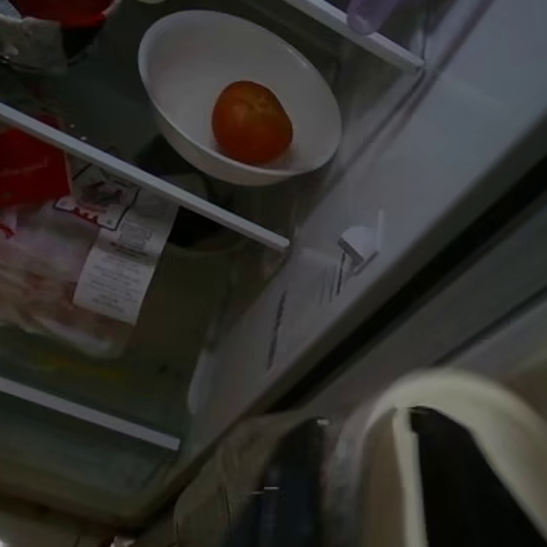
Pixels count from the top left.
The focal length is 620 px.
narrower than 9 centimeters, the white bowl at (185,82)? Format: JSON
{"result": false}
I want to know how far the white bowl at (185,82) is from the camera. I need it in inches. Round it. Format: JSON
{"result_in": 20}
